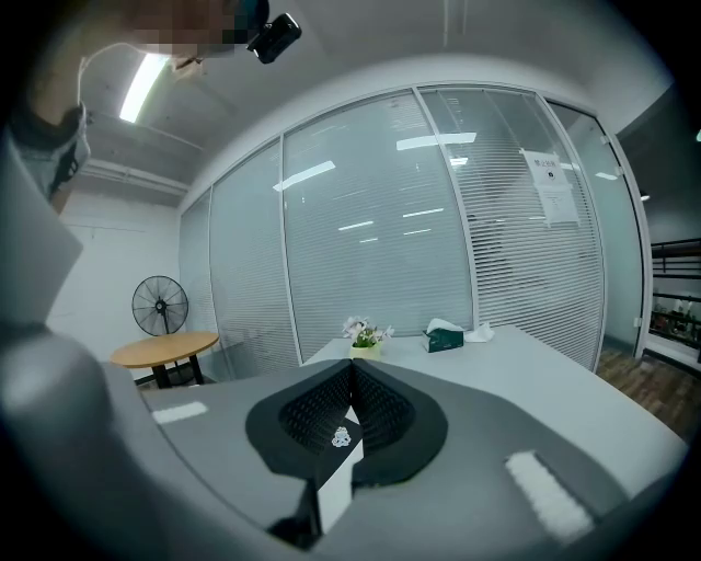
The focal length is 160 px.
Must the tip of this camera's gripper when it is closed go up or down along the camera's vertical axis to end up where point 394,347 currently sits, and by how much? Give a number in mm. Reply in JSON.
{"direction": "down", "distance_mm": 269}

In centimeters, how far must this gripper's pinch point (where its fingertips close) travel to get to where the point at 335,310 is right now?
84.5

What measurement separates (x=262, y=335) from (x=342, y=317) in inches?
27.61

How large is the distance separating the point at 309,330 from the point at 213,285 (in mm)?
1180

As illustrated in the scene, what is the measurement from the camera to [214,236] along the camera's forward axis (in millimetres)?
1319

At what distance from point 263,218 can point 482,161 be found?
143.7 cm

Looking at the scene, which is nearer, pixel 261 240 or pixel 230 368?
pixel 261 240

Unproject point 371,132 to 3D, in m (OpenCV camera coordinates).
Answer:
(0.112, -0.897, 0.831)

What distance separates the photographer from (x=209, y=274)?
134.8 centimetres

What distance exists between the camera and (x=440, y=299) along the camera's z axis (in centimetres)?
75.8

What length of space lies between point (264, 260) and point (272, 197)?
1.501ft

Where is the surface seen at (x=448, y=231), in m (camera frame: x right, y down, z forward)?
(0.466, -0.221, 0.737)

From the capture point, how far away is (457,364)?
0.46 m

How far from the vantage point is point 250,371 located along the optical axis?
48.48 inches

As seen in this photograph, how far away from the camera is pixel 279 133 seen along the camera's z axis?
1.03m

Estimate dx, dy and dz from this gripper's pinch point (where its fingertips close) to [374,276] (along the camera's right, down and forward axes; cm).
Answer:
(11.3, -5.3, 75.3)

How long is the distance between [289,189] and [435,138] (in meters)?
0.97

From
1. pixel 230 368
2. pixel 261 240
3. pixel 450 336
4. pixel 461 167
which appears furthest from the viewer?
pixel 230 368

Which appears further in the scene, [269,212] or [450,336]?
[269,212]

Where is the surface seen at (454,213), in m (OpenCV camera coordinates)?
(0.499, -0.317, 0.723)

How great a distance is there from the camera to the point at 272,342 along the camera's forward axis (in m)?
1.10

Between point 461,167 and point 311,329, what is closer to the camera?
point 461,167

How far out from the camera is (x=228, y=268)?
1.24 metres

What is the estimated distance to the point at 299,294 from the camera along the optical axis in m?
1.00

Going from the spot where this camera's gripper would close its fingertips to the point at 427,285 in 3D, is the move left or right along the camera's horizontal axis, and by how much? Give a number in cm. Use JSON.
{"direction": "right", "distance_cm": 37.2}

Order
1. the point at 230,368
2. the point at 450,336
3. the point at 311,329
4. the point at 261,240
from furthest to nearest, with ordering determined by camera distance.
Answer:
the point at 230,368 → the point at 261,240 → the point at 311,329 → the point at 450,336

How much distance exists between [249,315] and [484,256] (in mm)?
1594
